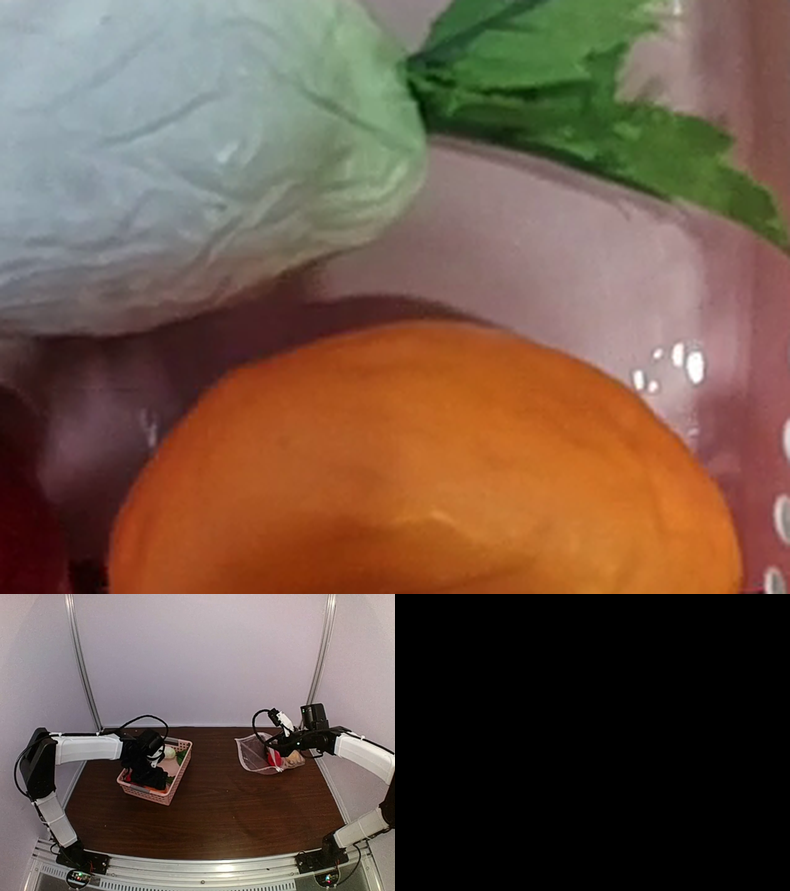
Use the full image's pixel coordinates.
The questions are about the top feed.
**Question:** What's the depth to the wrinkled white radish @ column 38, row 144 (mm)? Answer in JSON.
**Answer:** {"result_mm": 85}

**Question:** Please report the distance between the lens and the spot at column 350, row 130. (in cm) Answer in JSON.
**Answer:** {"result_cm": 10}

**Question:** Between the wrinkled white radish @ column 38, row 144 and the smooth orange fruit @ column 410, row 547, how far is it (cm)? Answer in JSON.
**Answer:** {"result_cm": 6}

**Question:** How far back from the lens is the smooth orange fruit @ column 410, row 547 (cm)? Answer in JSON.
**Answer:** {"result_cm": 8}

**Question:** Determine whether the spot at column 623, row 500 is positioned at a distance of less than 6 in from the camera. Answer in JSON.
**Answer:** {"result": true}

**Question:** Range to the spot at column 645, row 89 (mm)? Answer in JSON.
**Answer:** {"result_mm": 129}

